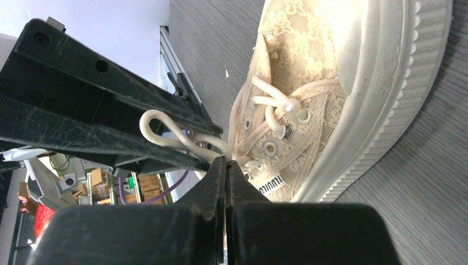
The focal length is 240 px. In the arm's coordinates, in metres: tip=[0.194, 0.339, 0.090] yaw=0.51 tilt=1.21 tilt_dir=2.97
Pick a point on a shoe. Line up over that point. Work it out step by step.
Shoe: pixel (346, 58)
Spot straight below the gripper: (252, 160)
Gap right in the picture ≈ 0.055 m
Gap up in the picture ≈ 0.061 m
Picture right, in the arm's axes = (cos(yaw), sin(yaw)) = (cos(0.51), sin(0.51)) = (0.873, 0.488)
Picture up, in the arm's axes = (-sin(yaw), cos(yaw)) = (-0.488, 0.873)
Move = gap right × picture right + gap up × picture up = 0.055 × (0.873, 0.488) + 0.061 × (-0.488, 0.873) = (0.018, 0.080) m
New position = tip + move = (0.194, 0.339) + (0.018, 0.080) = (0.212, 0.419) m
Length of the move = √(0.018² + 0.080²) = 0.082 m
Lined up before the move (within 0.02 m)? 0.082 ≥ 0.02, so no
